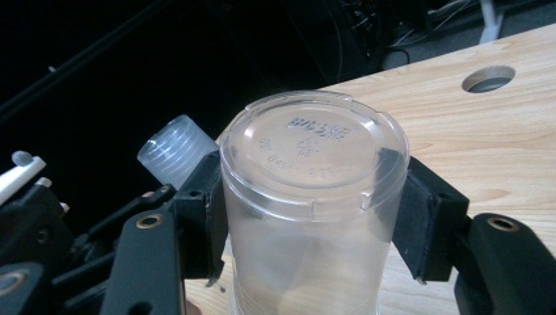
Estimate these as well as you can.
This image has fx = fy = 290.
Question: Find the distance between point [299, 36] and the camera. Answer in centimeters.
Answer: 150.2 cm

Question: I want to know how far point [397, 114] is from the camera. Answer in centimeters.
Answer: 37.5 cm

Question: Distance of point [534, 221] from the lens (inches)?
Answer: 7.9 in

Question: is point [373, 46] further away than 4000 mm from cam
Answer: no

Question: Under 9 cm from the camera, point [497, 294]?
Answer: yes

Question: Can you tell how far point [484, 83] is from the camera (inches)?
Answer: 13.6 in

